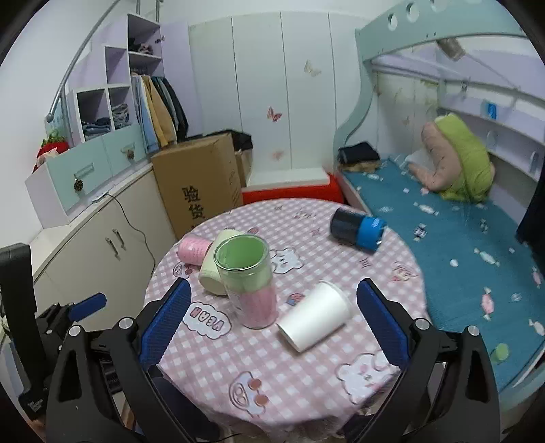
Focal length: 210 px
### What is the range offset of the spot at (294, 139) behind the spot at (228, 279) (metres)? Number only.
1.44

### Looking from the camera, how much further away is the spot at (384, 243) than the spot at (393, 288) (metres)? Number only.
0.10

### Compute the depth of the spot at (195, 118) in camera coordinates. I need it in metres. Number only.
1.51

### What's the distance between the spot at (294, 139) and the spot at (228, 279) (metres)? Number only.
1.65

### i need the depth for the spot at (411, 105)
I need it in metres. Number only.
1.39

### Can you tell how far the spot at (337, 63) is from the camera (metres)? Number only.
1.30

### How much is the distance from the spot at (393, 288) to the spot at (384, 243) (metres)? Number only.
0.13

